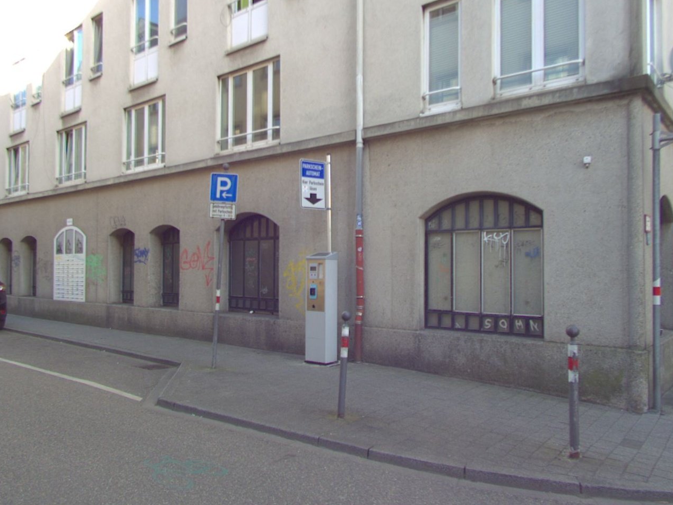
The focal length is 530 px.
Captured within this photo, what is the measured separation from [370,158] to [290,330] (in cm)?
308

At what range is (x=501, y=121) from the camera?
712 cm

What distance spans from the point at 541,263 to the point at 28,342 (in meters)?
10.1

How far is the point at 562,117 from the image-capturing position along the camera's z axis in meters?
6.69

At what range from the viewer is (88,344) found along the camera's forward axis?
34.8ft

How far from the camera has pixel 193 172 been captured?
1073 centimetres

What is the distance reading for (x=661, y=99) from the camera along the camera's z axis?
665 centimetres

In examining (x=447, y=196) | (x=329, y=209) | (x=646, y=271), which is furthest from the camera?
(x=329, y=209)

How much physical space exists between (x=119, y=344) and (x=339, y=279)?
5.04 m

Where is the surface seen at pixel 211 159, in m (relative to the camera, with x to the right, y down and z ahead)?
(-2.47, -1.79, 10.28)

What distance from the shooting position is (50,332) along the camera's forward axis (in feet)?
40.0

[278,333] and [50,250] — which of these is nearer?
[278,333]

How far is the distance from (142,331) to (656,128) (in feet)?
33.1

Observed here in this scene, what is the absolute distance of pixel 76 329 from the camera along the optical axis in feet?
41.0

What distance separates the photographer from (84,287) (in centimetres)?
1327

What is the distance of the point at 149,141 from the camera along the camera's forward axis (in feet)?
39.3

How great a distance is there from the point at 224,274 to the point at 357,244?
3464mm

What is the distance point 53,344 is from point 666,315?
10.6 m

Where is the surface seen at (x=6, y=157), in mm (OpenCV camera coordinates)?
(-10660, -2975, 16355)

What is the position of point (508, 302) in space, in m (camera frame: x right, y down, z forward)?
(2.28, 0.65, 7.26)

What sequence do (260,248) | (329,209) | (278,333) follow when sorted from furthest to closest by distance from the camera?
(260,248) > (278,333) > (329,209)

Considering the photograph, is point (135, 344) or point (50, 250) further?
point (50, 250)

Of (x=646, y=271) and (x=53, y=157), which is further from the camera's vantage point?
(x=53, y=157)
